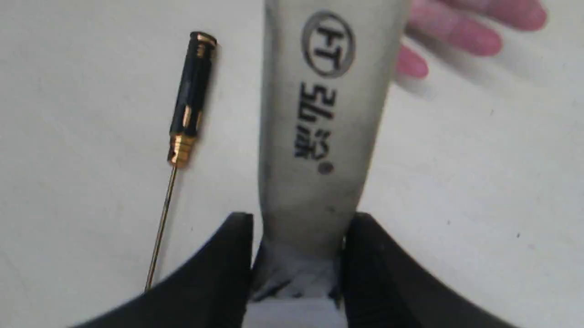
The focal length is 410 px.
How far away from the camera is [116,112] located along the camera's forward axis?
0.949 feet

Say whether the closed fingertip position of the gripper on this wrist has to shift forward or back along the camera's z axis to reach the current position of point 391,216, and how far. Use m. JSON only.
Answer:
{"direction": "forward", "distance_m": 0.124}

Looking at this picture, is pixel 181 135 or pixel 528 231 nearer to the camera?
pixel 528 231

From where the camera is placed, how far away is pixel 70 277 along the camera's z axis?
27.4 centimetres

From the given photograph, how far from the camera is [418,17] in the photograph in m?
0.228

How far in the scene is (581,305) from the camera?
0.220 meters

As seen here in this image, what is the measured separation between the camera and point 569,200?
9.05 inches

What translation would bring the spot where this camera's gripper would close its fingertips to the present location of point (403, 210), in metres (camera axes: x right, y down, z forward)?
(0.064, 0.007, 0.123)

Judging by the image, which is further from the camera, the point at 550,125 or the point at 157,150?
the point at 157,150

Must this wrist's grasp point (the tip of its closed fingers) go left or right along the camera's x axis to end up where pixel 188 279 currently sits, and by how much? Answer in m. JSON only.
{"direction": "left", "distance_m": 0.022}

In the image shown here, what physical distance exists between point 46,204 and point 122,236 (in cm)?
6.4

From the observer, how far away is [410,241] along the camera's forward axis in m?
0.241

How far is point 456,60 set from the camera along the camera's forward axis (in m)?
0.253

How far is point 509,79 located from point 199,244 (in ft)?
0.711

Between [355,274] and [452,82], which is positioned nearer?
[355,274]

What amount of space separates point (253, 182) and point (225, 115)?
0.050m

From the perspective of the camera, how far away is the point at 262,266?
0.355 ft

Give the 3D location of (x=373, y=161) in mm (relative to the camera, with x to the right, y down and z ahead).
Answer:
(50, 5, 252)

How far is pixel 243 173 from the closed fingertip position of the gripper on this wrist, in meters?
0.149

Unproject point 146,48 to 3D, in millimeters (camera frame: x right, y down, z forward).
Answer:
(-104, -76, 293)

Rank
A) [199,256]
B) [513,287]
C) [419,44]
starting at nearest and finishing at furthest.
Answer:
[199,256]
[513,287]
[419,44]

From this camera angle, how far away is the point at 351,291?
101mm

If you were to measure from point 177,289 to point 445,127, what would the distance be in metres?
0.211

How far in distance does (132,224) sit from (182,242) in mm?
38

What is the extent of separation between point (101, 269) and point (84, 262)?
0.044 ft

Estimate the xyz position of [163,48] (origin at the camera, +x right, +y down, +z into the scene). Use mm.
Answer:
(-92, -75, 291)

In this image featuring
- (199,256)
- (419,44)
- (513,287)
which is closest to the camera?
(199,256)
